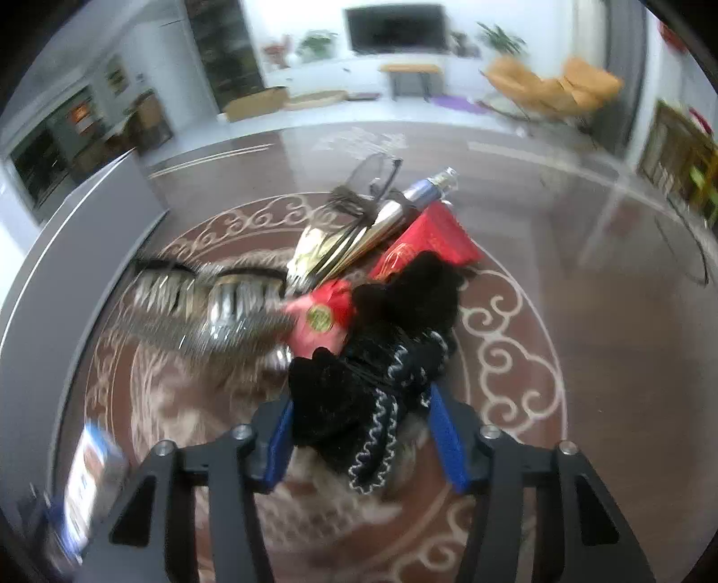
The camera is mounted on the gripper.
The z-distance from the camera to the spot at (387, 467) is 4 in.
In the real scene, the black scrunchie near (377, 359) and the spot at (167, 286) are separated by 4 in, point to point.
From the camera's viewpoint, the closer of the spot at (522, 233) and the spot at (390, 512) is the spot at (390, 512).
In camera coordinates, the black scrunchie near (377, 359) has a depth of 4 in.
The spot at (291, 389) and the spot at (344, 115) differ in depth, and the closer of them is the spot at (291, 389).
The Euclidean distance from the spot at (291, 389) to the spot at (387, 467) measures 2 in.
